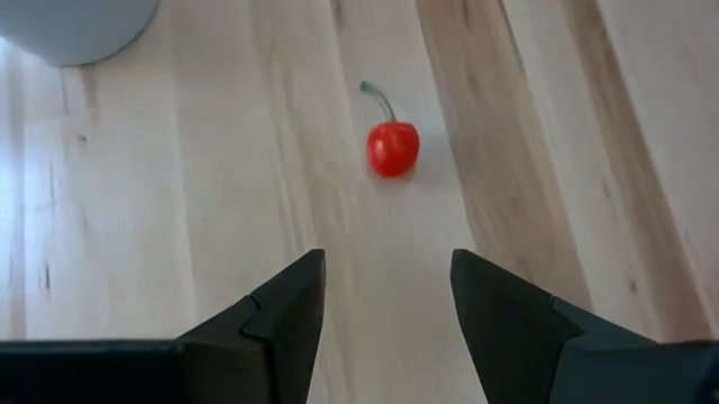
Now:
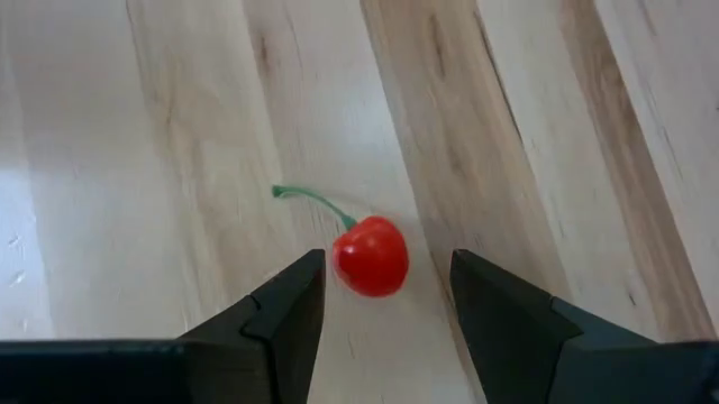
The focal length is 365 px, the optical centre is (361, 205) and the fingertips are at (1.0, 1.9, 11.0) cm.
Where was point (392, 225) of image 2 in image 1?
[413, 128]
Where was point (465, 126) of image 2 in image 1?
[483, 61]
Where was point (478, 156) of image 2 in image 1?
[490, 79]
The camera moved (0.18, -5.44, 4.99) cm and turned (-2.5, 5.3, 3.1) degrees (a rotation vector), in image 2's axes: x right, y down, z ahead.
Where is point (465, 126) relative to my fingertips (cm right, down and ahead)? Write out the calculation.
Same point in image 1: (483, 61)
Lens distortion: small
With the camera's turn undone = (483, 61) rotated by (2.5, -5.3, -3.1) degrees = (440, 41)
Disparity in y = 41 - 126 = -85 px
Pixels from centre = 41 - 205 = -164 px
Depth = (focal length · move down - pixels from centre · move ahead) / disparity = (365 · (-5.44) - (-164) · 4.99) / (-85) = (-1985.6 - (-818.36)) / (-85) = -1167.24 / (-85) = 13.7 cm
Right of the camera = (x - centre x) · depth / focal length = (465 - 361) · 13.7 / 365 = 3.9 cm
Down from the camera = (y - centre y) · depth / focal length = (126 - 205) · 13.7 / 365 = -3.0 cm
From the fingertips = (right, down, depth) - fingertips = (3.9, -3.0, 13.7) - (1.0, 1.9, 11.0) = (2.9, -4.9, 2.7) cm
Between the fingers? no
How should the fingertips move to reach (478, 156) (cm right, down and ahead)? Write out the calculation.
Same point in image 1: (490, 79)
Lens distortion: small
With the camera's turn undone = (490, 79) rotated by (2.5, -5.3, -3.1) degrees = (448, 59)
Disparity in y = 59 - 156 = -97 px
Pixels from centre = 59 - 205 = -146 px
Depth = (focal length · move down - pixels from centre · move ahead) / disparity = (365 · (-5.44) - (-146) · 4.99) / (-97) = (-1985.6 - (-728.54)) / (-97) = -1257.06 / (-97) = 13.0 cm
Right of the camera = (x - centre x) · depth / focal length = (478 - 361) · 13.0 / 365 = 4.2 cm
Down from the camera = (y - centre y) · depth / focal length = (156 - 205) · 13.0 / 365 = -1.7 cm
From the fingertips = (right, down, depth) - fingertips = (4.2, -1.7, 13.0) - (1.0, 1.9, 11.0) = (3.2, -3.6, 2.0) cm
Between the fingers? no
